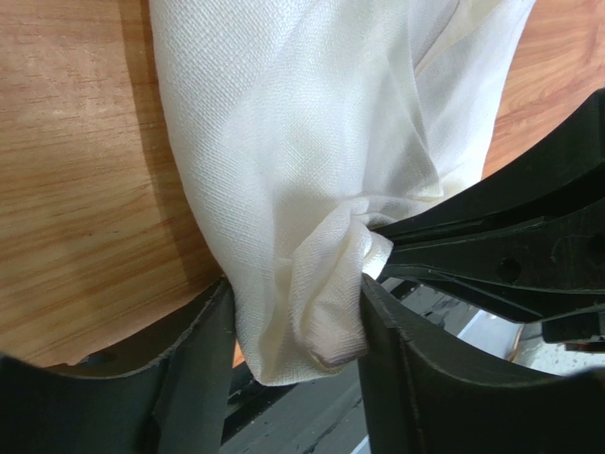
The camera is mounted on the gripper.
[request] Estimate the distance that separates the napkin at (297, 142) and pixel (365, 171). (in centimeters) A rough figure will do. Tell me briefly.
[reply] About 4 centimeters apart.
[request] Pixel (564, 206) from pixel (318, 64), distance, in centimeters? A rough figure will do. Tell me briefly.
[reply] Estimated: 9 centimeters.
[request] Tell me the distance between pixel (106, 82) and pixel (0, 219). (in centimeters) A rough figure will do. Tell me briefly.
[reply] Roughly 4 centimeters in a straight line.
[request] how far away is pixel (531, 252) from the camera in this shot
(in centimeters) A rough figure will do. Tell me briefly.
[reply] Around 12 centimeters.
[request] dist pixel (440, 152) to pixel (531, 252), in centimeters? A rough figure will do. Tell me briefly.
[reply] Close to 10 centimeters.
